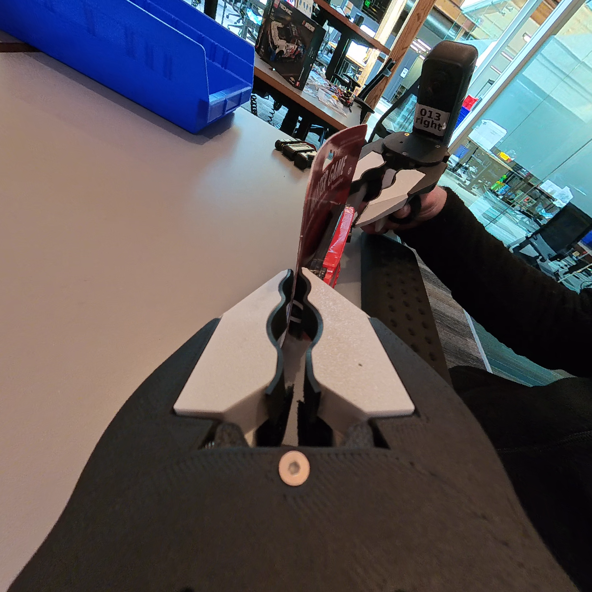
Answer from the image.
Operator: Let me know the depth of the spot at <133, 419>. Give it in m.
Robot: 0.062 m
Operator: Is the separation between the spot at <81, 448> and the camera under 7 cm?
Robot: no
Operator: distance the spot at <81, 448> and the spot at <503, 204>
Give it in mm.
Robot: 5480 mm
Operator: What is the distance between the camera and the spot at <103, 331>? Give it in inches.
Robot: 6.4 in
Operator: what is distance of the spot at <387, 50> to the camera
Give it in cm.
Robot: 200.5 cm
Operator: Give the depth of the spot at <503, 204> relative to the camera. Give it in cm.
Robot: 404.6 cm
